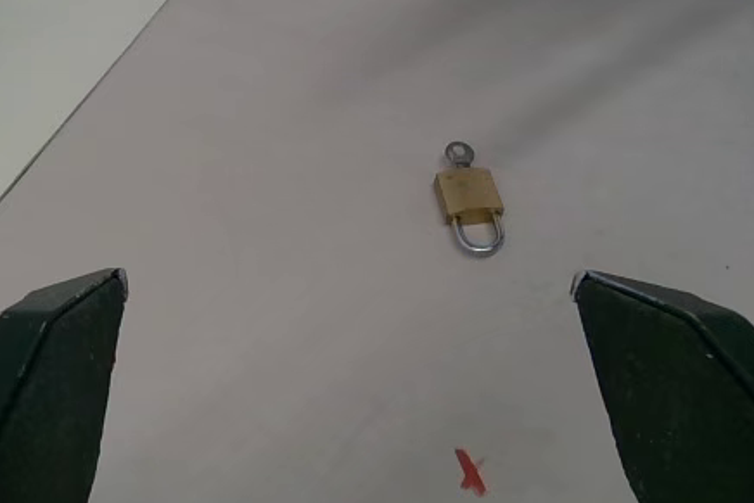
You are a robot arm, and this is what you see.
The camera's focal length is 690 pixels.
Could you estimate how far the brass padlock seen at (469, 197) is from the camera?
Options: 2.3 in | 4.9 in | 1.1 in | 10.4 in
10.4 in
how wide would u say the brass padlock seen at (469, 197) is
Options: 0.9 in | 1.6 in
0.9 in
